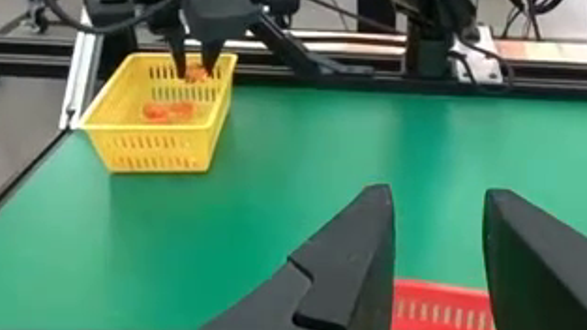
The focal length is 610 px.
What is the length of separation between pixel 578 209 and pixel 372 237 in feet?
1.579

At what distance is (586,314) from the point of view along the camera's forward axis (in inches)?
2.36

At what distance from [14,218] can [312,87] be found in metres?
0.327

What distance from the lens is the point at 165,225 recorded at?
0.516 meters

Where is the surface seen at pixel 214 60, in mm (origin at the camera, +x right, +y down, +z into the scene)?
(-77, -106, 628)

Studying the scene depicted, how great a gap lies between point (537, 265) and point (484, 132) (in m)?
0.566

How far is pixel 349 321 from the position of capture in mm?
65

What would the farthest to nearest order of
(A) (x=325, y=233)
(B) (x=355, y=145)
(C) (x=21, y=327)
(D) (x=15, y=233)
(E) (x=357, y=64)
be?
(E) (x=357, y=64), (B) (x=355, y=145), (D) (x=15, y=233), (C) (x=21, y=327), (A) (x=325, y=233)

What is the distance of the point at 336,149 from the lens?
0.600 m

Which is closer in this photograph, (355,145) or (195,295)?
(195,295)

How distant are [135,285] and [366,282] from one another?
1.345 ft

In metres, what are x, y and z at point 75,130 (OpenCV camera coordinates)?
(-0.214, -0.037, 0.650)

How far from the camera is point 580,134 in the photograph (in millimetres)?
603

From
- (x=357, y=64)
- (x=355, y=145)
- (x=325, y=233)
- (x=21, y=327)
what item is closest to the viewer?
(x=325, y=233)

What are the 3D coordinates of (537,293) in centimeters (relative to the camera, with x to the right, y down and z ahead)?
(3.1, 1.6, 7.4)

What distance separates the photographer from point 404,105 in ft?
2.193

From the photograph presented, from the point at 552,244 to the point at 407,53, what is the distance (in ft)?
2.100

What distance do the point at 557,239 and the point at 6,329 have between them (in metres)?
0.440

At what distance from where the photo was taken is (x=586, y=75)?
2.257 ft

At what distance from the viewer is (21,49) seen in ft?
2.582

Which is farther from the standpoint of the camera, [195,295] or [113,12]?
[113,12]

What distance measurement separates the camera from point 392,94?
2.263 feet
